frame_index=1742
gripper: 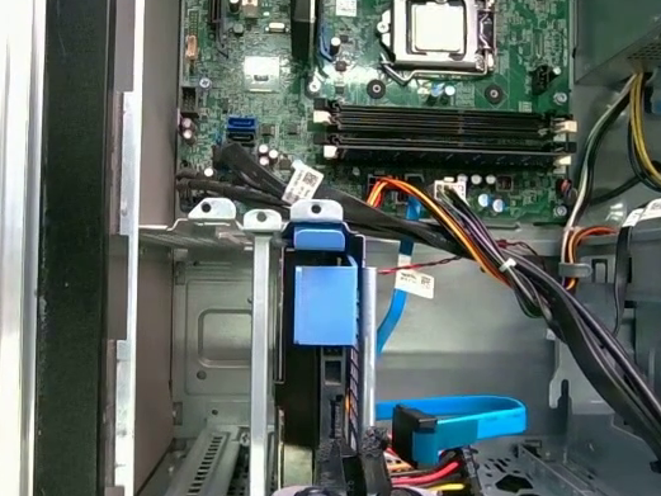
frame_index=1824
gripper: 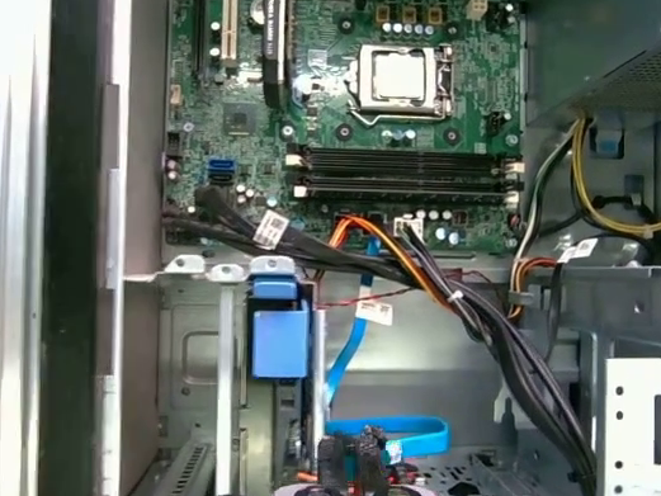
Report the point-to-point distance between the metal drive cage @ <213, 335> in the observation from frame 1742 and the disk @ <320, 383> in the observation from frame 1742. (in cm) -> 15.9
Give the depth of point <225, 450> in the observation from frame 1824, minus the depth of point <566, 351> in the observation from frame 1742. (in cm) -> -7.3
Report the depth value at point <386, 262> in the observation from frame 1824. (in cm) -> 29.9
